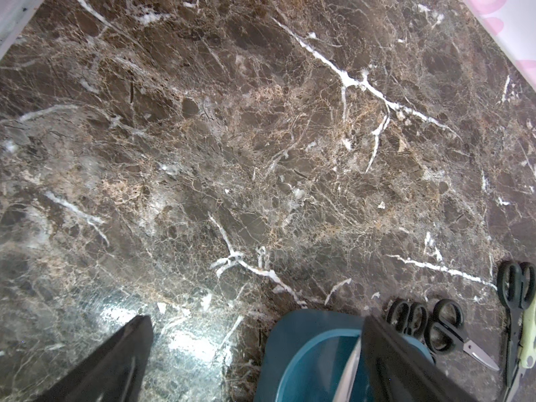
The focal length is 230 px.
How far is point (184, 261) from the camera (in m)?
0.211
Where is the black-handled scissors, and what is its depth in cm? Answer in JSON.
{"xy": [516, 288], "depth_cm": 32.9}
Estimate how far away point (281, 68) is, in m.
0.234
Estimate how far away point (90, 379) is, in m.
0.062
